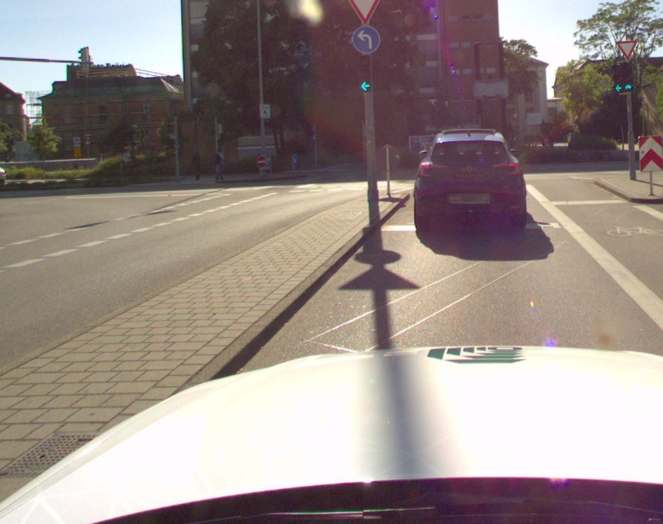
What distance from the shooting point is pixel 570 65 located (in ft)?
226

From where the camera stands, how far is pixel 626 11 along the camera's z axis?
5785 centimetres

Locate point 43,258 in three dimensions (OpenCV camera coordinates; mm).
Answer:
(-3994, -172, 9708)

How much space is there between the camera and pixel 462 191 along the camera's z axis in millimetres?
8379

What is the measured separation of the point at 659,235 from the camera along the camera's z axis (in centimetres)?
750

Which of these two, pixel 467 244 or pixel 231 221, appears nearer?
pixel 467 244

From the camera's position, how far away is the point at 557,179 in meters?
16.6

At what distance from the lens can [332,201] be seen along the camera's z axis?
1442cm

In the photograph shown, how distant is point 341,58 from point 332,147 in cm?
1646

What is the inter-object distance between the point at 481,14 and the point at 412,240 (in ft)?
238

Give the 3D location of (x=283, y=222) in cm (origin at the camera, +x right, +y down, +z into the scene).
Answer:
(-79, -71, 1095)

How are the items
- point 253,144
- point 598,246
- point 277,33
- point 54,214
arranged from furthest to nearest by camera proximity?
1. point 253,144
2. point 277,33
3. point 54,214
4. point 598,246

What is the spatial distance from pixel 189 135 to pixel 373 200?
201 ft

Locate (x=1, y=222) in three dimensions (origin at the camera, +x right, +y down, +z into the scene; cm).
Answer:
(-777, -116, 1647)

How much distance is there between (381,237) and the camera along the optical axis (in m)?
8.67

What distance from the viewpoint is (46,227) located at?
564 inches

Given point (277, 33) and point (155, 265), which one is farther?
point (277, 33)

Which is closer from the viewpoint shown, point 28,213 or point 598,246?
point 598,246

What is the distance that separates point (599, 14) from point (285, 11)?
33898 mm

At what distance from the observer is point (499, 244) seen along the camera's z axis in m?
7.61

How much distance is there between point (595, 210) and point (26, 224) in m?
12.8

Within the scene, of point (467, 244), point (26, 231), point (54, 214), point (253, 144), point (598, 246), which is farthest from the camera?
point (253, 144)

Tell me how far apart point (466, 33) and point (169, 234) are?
70.5 meters
